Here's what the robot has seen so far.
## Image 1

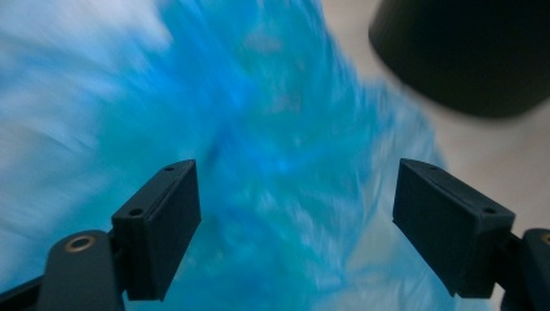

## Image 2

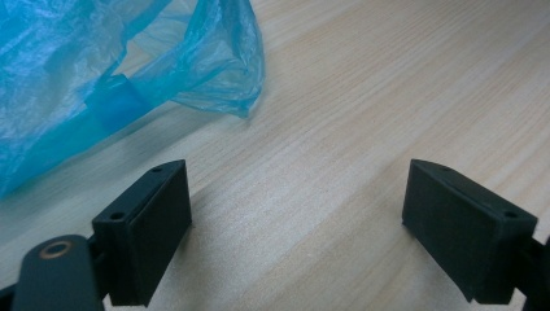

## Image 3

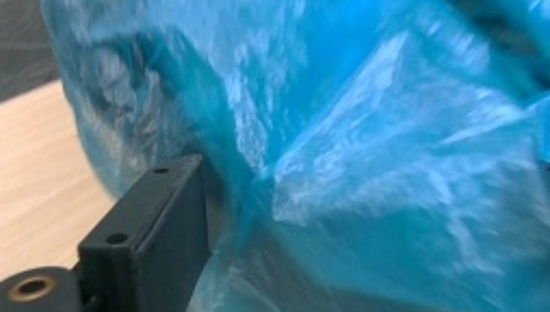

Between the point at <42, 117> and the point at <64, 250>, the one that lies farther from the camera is the point at <42, 117>.
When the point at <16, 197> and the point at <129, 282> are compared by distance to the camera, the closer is the point at <129, 282>.
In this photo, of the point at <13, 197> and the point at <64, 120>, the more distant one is the point at <64, 120>.
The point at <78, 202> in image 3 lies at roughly 0.409 m from the camera.
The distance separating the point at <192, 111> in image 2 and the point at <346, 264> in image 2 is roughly 0.092 m.
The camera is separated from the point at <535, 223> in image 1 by 0.231 m.
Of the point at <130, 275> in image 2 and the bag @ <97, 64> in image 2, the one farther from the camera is the bag @ <97, 64> in image 2.
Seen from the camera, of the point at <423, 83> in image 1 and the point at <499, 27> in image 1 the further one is the point at <423, 83> in image 1.
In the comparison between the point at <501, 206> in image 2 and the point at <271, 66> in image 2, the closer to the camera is the point at <501, 206> in image 2.
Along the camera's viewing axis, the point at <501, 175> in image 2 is 0.116 m out.
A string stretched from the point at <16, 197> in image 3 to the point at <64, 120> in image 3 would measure 0.092 m.
